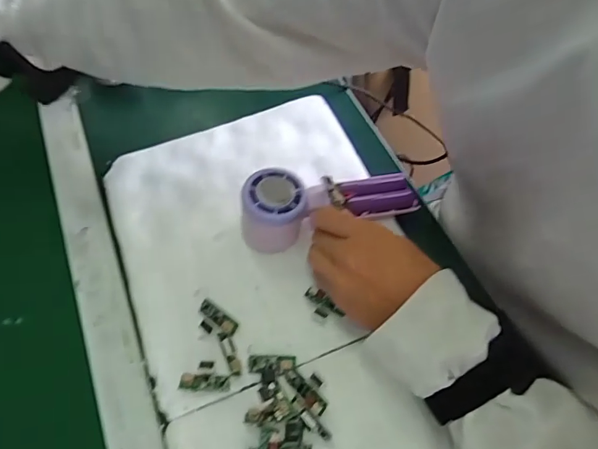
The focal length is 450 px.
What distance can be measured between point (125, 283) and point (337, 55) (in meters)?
0.274

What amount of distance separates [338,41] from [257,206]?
142 millimetres

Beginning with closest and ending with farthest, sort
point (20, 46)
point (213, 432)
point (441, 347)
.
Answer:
point (441, 347)
point (213, 432)
point (20, 46)

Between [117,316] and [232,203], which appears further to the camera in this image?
[232,203]

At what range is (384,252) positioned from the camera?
0.335 m

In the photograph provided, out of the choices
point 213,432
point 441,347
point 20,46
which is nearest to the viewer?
point 441,347

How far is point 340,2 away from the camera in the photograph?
28.0 cm

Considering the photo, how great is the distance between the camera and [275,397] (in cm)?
34.5

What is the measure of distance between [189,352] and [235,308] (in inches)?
2.00

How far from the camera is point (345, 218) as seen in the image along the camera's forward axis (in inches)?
13.92

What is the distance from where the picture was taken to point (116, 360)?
379 millimetres

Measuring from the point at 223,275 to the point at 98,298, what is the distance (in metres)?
0.118

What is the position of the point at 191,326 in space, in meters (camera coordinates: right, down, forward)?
(-0.091, 0.086, 0.383)

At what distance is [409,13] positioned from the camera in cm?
27.3

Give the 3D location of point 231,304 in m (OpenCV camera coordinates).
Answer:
(-0.058, 0.069, 0.389)

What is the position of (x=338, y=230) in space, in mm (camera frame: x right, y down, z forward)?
(30, 5, 350)

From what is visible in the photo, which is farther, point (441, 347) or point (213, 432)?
point (213, 432)

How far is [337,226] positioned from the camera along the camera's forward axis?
35.3 centimetres

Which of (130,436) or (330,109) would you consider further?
(330,109)

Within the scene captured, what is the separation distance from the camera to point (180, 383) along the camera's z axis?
13.86 inches

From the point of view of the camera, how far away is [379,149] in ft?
1.621

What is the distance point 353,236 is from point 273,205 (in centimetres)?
7.5

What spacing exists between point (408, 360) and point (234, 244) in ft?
0.621
